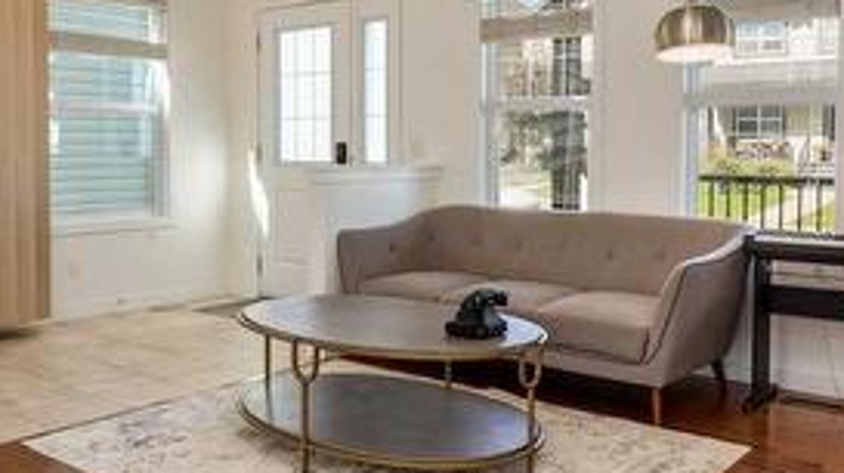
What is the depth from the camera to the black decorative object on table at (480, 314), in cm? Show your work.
Edge pixels: (444, 325), (507, 325)
Real size parallel to the image plane ≈ 22.7 cm
Size in the image = 507 − 444 = 63 px
Focal length ≈ 860 px
Distance = focal length × real size / size in the image = 860 × 22.7 / 63 = 309.9 cm
